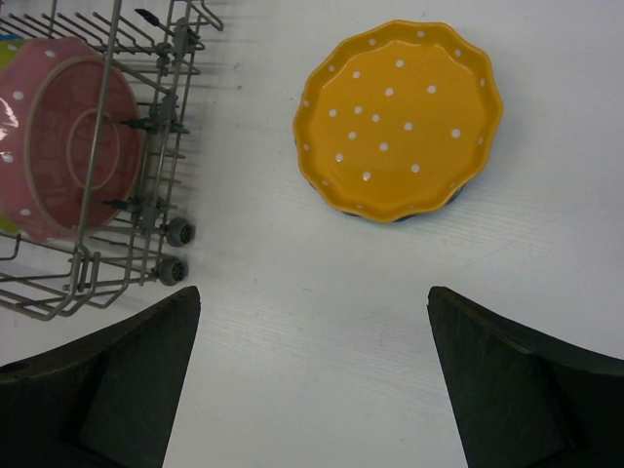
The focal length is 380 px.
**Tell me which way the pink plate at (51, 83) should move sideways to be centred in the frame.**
right

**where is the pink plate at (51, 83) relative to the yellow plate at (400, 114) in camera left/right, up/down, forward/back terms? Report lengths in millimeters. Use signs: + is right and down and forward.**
-294, -6, -61

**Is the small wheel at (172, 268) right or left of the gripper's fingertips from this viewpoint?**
left

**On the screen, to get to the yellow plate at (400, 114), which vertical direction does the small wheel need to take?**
up

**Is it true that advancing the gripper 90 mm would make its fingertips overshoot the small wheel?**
No

